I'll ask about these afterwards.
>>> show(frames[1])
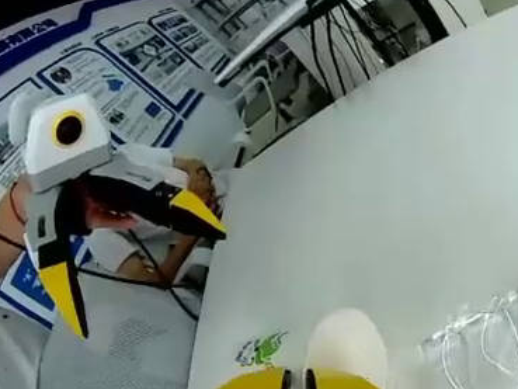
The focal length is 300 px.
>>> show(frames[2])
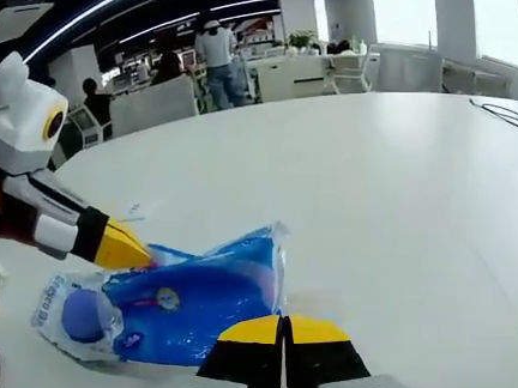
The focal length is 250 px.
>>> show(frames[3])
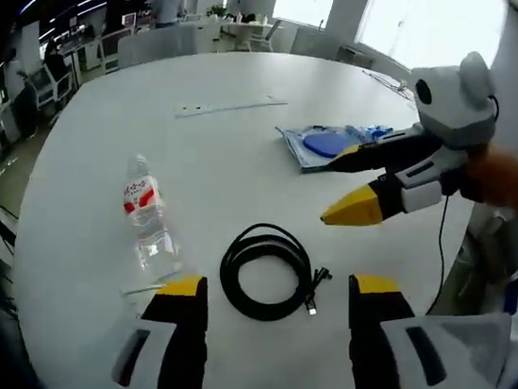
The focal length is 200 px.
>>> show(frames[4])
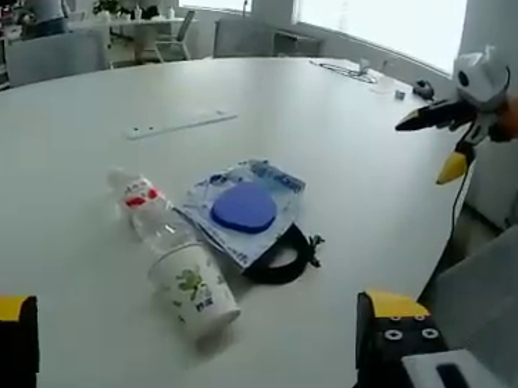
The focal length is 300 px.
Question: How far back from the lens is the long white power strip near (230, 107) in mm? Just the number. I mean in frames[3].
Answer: 443

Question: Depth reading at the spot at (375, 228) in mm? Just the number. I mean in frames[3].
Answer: 283

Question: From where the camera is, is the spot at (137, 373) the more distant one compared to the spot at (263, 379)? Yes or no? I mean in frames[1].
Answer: Yes

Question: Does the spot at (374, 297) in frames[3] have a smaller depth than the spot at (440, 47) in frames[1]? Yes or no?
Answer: Yes

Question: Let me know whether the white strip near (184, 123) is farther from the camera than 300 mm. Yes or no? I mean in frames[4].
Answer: Yes

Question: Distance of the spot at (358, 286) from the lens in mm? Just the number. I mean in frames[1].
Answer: 193

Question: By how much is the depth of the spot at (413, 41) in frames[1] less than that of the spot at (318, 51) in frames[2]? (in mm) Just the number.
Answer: 1063

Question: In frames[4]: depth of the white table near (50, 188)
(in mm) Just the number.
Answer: 387

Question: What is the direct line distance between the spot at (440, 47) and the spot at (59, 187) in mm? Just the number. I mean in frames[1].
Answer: 455

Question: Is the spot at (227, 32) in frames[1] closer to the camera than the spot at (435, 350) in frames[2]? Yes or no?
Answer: No

